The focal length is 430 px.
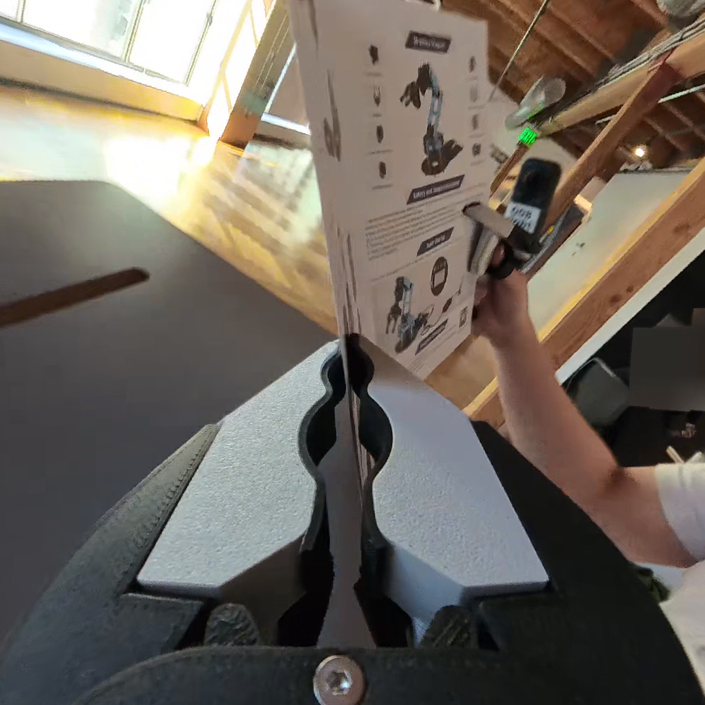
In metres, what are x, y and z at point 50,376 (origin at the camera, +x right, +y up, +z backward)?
(-0.207, -0.019, -0.298)

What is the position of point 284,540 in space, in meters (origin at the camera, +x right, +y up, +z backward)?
(-0.011, -0.031, -0.069)

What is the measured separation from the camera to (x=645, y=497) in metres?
0.431

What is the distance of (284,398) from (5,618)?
0.616 ft

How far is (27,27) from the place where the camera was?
361.1 centimetres

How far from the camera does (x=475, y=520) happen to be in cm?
7.2

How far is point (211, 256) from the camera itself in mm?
593

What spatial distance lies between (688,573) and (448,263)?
0.355 m

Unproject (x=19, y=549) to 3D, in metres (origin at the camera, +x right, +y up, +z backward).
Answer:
(-0.163, -0.098, -0.206)

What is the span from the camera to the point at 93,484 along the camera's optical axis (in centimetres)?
25.4

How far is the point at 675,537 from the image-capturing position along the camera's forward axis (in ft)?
1.332

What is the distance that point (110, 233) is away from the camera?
49.5 cm

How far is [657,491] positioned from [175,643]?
508 millimetres

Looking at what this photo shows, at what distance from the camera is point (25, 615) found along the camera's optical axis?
187mm

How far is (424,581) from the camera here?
2.54 inches
